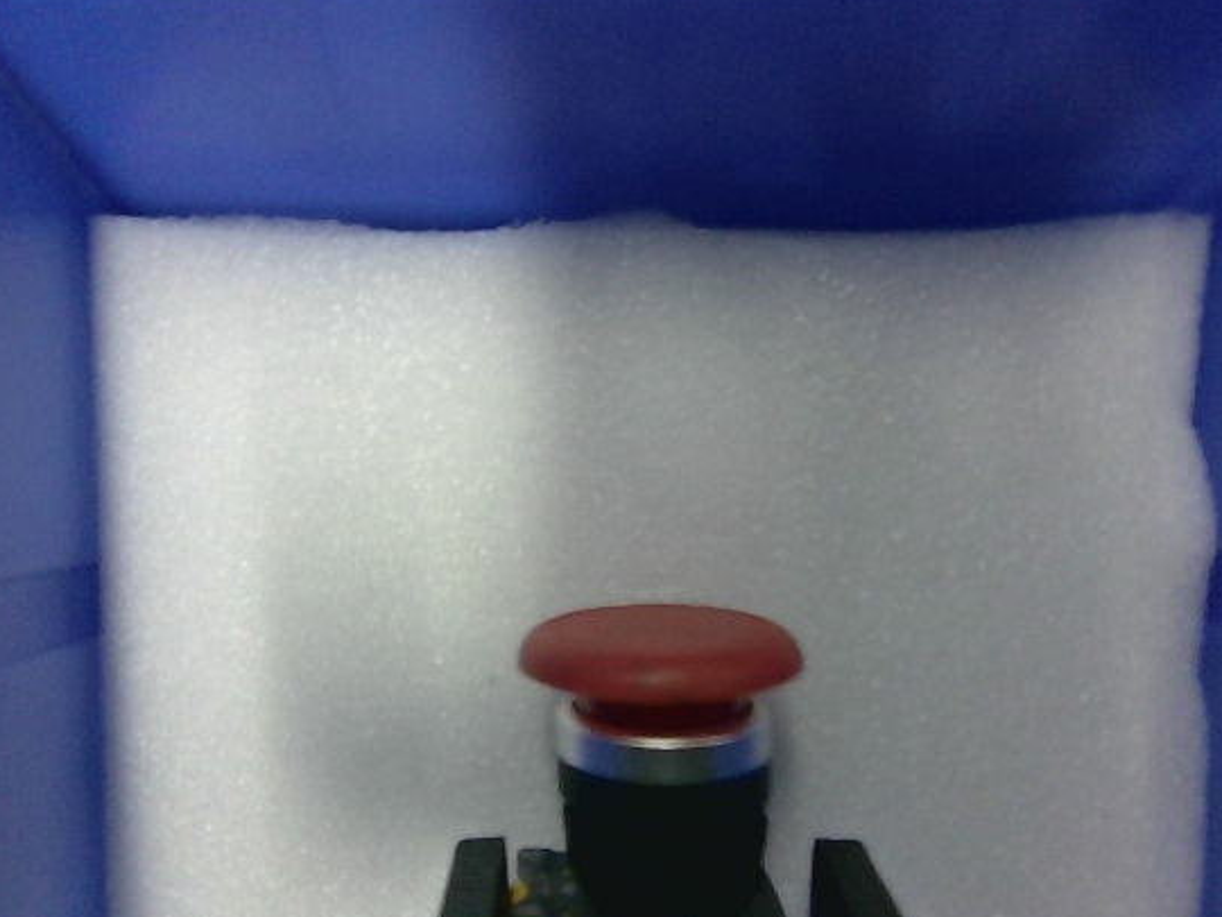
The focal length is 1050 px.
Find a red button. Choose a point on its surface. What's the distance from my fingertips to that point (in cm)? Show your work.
Where the fingertips would meet: pixel (678, 897), depth ≈ 16.0 cm
Red button: pixel (673, 669), depth ≈ 14.0 cm
Ahead = object depth - fingertip depth = 14.0 - 16.0 = -2.0 cm
Right of the fingertips ≈ -0.2 cm
Down from the fingertips ≈ -3.8 cm
Distance = √(ahead² + right² + down²) = √((-2.0)² + (-0.2)² + (-3.8)²) = 4.3 cm
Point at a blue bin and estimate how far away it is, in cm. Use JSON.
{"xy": [39, 103], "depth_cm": 14.6}
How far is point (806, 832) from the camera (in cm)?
17.1
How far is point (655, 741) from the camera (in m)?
0.135
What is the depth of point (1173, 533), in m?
0.168
